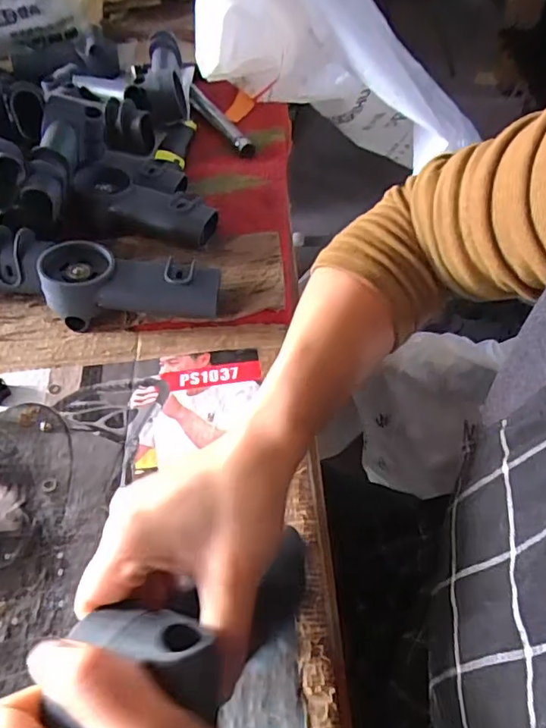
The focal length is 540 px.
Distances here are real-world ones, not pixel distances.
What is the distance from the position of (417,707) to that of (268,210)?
51.8 cm

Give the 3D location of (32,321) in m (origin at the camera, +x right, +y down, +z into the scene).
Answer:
(-0.234, -0.042, 0.528)

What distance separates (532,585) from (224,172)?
623 mm

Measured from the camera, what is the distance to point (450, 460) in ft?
2.346

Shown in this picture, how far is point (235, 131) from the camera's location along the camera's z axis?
749 millimetres

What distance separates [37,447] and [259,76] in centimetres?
61.6

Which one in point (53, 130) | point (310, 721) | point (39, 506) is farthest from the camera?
point (53, 130)

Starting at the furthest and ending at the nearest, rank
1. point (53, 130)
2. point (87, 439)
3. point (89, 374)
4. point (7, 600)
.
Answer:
point (53, 130) → point (89, 374) → point (87, 439) → point (7, 600)

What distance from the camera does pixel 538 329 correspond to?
23.8cm

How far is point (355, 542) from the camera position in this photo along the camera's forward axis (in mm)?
500

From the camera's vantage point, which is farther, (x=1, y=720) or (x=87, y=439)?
(x=87, y=439)

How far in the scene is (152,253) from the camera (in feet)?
2.006

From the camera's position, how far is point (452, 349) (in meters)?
0.612

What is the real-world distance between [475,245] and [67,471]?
0.332 meters

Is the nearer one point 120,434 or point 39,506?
point 39,506

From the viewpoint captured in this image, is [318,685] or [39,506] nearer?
[318,685]

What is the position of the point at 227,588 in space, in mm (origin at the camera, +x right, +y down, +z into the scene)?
(-19, 93, 225)

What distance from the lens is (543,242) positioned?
0.839ft

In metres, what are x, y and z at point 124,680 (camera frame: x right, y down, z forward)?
(-0.052, 0.110, 0.190)

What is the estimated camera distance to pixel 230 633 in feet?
0.732

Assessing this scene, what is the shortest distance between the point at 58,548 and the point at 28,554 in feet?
0.065

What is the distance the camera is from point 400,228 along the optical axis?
1.056 ft

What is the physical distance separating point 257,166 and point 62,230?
268 mm
